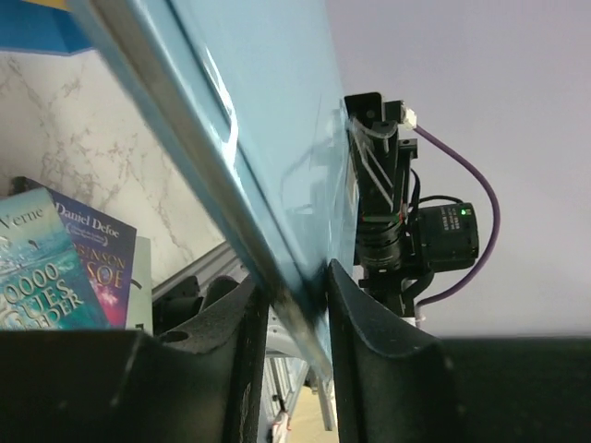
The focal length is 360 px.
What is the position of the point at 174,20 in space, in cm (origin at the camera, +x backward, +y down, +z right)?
(-6.9, -3.9, -2.4)

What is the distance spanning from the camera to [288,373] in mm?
1073

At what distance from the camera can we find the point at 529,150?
0.649 m

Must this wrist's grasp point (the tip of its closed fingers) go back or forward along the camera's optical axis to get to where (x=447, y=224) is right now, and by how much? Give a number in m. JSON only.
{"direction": "forward", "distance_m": 0.188}

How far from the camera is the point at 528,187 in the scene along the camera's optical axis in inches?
26.21

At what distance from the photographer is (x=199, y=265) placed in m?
0.686

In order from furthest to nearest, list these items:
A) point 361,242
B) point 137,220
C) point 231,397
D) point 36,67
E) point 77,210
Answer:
point 137,220
point 36,67
point 77,210
point 361,242
point 231,397

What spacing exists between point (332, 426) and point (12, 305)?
4.581ft

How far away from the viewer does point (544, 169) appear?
651 millimetres

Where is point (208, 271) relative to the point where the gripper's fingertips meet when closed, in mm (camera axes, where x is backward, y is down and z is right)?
(-562, 77, -180)

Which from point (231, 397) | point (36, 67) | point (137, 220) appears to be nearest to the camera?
point (231, 397)

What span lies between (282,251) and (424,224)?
0.265m

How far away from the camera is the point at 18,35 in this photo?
0.387 m

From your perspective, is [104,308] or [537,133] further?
[537,133]

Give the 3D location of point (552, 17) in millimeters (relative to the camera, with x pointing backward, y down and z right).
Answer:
(-587, -337, 413)

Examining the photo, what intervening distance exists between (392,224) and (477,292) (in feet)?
1.728

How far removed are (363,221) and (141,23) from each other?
26.7 centimetres

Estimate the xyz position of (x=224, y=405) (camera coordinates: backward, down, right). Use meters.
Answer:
(-0.066, 0.034, -0.014)

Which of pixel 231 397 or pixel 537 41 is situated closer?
pixel 231 397

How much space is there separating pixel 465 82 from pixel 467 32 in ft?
0.270

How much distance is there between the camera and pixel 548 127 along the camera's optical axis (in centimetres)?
63.1

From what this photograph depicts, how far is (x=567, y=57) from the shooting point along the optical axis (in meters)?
0.597

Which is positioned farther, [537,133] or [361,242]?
[537,133]

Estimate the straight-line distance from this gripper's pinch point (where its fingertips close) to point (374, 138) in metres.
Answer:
0.172

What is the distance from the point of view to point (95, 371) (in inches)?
1.29

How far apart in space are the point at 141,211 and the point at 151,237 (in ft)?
0.145

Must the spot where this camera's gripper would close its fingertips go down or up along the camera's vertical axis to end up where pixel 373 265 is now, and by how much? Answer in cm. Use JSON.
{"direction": "down", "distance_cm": 2.5}
